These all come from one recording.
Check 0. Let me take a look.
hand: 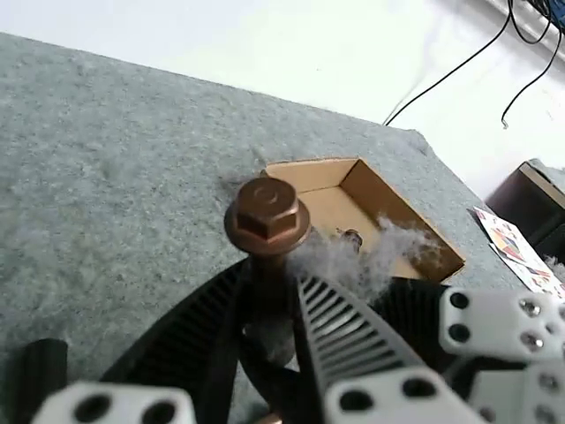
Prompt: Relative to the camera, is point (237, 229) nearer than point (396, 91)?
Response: Yes

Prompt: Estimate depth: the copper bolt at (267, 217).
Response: 9.8 cm

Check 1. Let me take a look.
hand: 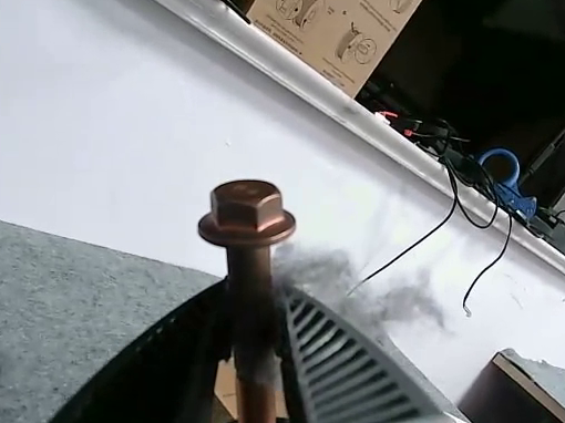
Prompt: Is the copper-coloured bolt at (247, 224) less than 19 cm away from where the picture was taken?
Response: Yes

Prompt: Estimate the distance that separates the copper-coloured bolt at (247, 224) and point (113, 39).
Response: 34.9 cm

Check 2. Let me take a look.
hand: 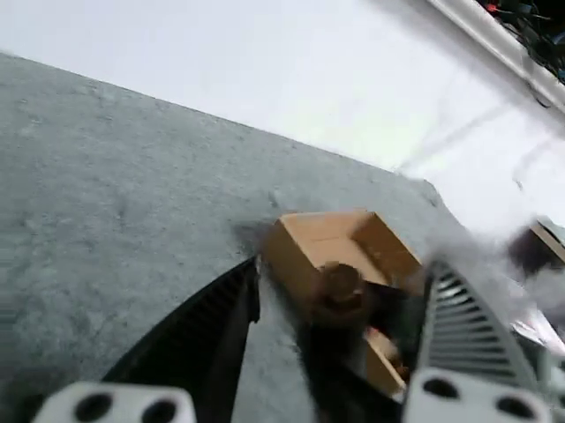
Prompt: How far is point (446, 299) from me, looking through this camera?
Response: 10.3 cm

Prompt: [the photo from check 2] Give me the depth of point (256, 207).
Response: 38.7 cm

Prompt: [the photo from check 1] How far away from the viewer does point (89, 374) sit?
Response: 32.3 cm

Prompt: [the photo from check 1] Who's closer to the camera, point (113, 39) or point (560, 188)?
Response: Point (113, 39)

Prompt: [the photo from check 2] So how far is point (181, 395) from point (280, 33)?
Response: 43.7 cm

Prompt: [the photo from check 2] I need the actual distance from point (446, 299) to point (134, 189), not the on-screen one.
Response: 26.5 cm

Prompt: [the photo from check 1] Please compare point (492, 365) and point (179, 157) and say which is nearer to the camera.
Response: Point (179, 157)

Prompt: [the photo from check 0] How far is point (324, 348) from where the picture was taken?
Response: 9.3 cm

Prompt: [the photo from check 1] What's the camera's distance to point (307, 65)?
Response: 49.0 cm

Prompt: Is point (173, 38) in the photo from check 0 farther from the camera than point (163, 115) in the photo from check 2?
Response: Yes

